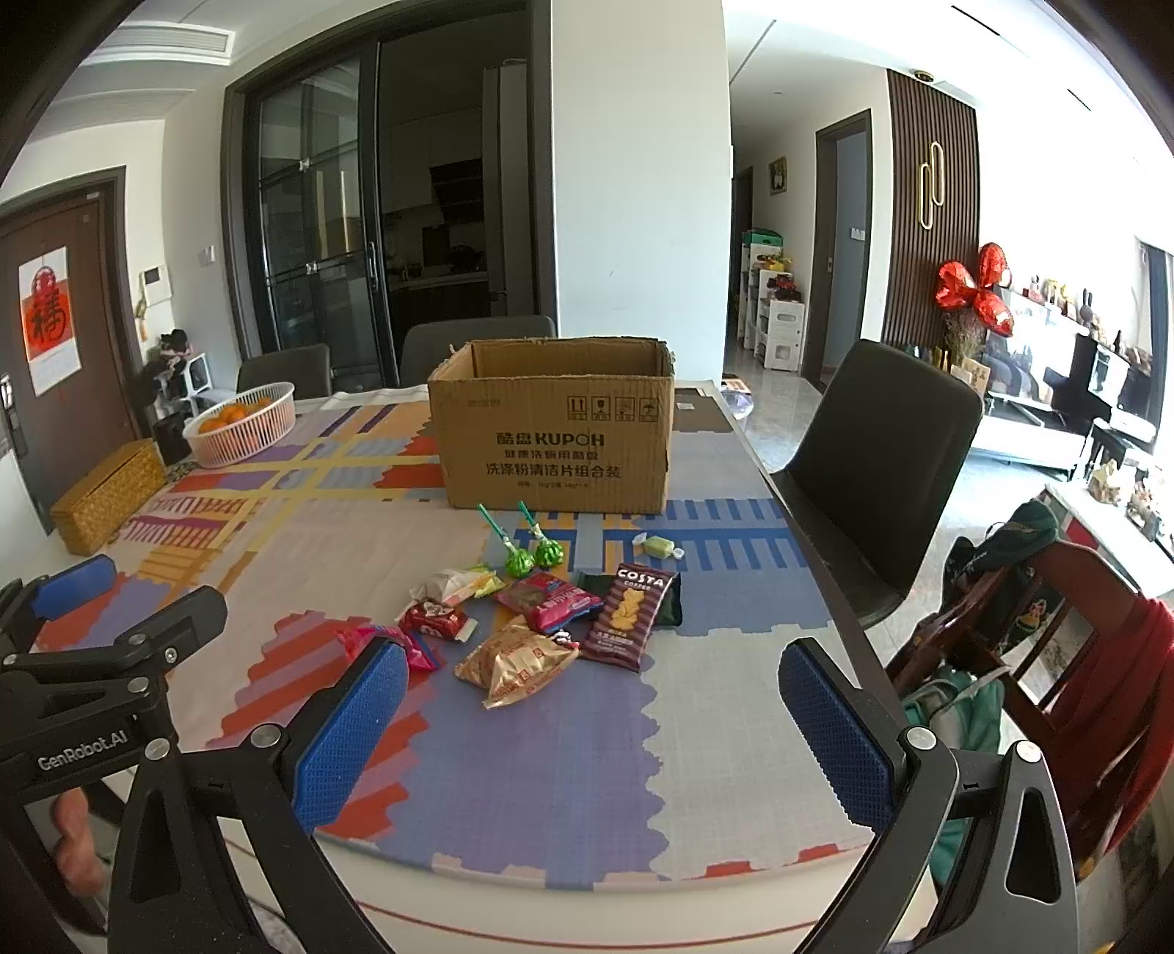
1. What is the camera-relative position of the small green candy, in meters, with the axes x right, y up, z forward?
0.059, -0.035, 0.411
